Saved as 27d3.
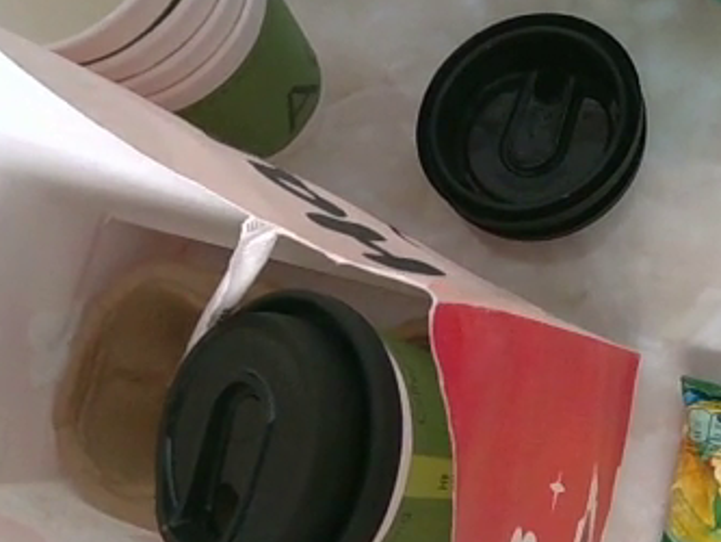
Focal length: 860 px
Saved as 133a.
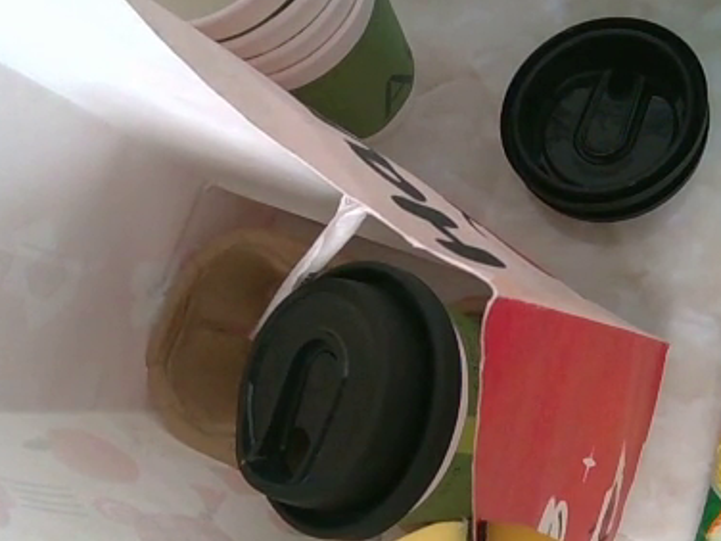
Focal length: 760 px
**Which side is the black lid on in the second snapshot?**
right

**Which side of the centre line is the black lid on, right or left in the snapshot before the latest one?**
right

